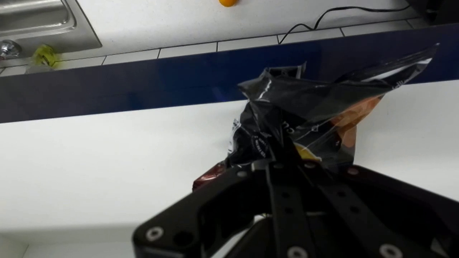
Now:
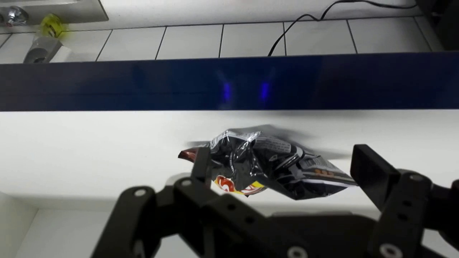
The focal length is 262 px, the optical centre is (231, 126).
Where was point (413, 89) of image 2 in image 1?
[440, 61]
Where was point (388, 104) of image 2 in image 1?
[414, 78]
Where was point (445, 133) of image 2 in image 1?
out of view
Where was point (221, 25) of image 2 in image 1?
[215, 42]
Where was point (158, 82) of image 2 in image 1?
[151, 81]
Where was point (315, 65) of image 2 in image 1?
[323, 48]
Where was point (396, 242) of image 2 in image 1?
on the gripper
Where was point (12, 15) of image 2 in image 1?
[5, 48]
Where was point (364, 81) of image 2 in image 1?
[382, 58]
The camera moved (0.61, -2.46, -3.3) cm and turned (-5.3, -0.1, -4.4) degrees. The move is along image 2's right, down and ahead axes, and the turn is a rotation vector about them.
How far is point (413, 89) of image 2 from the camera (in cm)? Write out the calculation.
In image 1: (440, 61)
Lens distortion: small
With the camera's turn undone = (440, 61) rotated by (5.3, 0.1, 4.4) degrees = (451, 51)
Disparity in x = 451 - 413 = 38 px
Pixels from centre = 451 - 231 = 220 px
Depth = (focal length * move right - pixels from centre * move ahead) / disparity = (262 * 0.61 - 220 * (-3.3)) / 38 = (159.82 - (-726)) / 38 = 885.82 / 38 = 23.3 cm
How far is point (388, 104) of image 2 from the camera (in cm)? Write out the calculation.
In image 1: (414, 78)
Lens distortion: small
With the camera's turn undone = (414, 78) rotated by (5.3, 0.1, 4.4) degrees = (422, 67)
Disparity in y = 67 - 104 = -37 px
Pixels from centre = 67 - 126 = -59 px
Depth = (focal length * move down - pixels from centre * move ahead) / disparity = (262 * (-2.46) - (-59) * (-3.3)) / (-37) = (-644.52 - 194.7) / (-37) = -839.22 / (-37) = 22.7 cm
